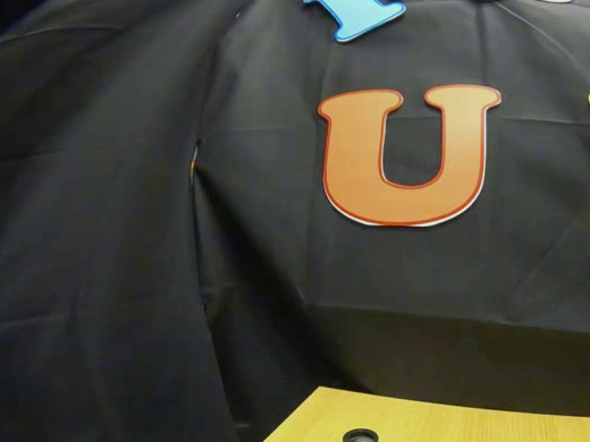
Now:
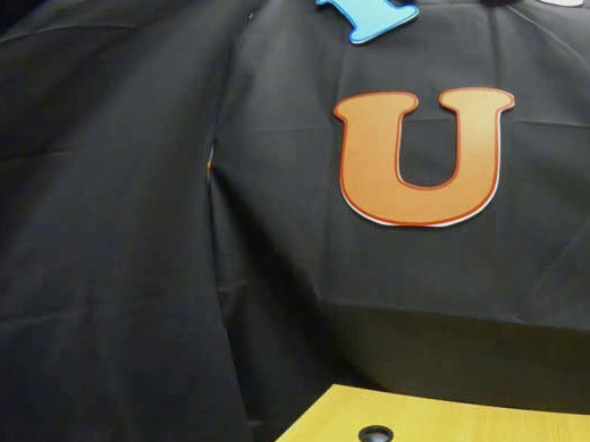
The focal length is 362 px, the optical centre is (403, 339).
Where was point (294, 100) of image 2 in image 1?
[278, 99]
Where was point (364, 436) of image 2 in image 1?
[349, 440]
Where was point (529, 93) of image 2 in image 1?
[516, 90]
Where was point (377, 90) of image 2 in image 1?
[361, 88]
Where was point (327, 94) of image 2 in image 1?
[311, 93]
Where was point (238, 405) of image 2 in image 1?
[224, 408]
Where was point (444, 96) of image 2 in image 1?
[429, 94]
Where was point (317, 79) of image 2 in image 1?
[301, 78]
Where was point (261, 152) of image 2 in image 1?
[245, 152]
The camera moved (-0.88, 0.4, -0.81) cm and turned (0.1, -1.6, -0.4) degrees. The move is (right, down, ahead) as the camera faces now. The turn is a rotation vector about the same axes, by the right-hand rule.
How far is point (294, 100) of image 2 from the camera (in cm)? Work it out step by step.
Same point in image 1: (278, 99)
Lens distortion: too large to triangulate
Depth by eye ≈ 52.6 cm
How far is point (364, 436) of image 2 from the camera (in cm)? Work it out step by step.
Same point in image 1: (349, 440)
Lens distortion: too large to triangulate
Depth by eye ≈ 53.7 cm
